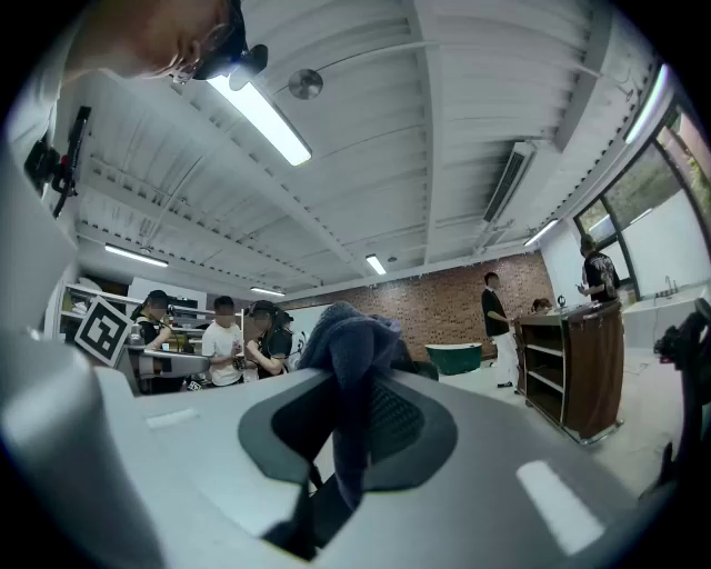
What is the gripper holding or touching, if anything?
A dark blue-grey cloth
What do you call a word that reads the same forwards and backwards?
A word that reads the same forwards and backwards is called a palindrome.
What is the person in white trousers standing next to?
The person is standing next to a brown wooden cabinet with open shelves.
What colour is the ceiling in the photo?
The ceiling is white.
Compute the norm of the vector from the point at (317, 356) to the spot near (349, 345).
2.2 centimeters
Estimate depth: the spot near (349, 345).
8.9 centimeters
